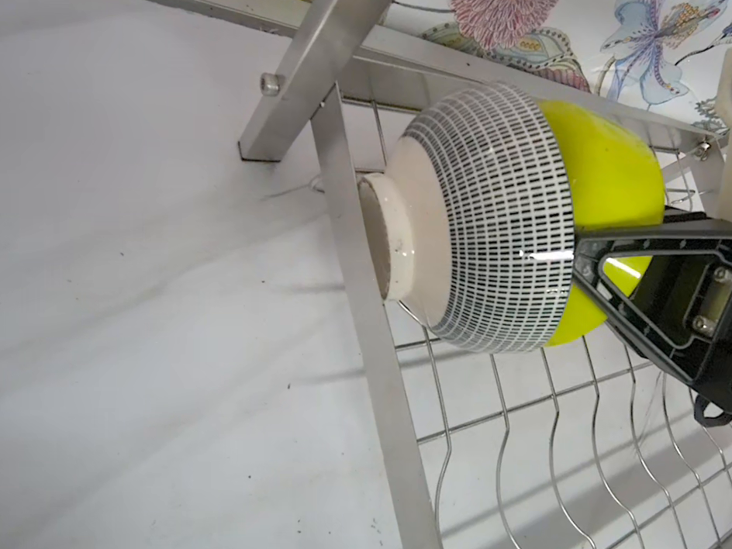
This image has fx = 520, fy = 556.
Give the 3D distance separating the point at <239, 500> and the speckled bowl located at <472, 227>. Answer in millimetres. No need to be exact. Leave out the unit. 146
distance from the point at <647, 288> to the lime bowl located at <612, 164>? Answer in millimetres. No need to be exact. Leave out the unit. 54
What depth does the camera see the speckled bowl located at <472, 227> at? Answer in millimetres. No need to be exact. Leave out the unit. 184
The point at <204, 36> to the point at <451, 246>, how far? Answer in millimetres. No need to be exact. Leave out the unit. 183
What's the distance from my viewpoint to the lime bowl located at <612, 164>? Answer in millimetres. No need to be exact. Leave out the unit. 203
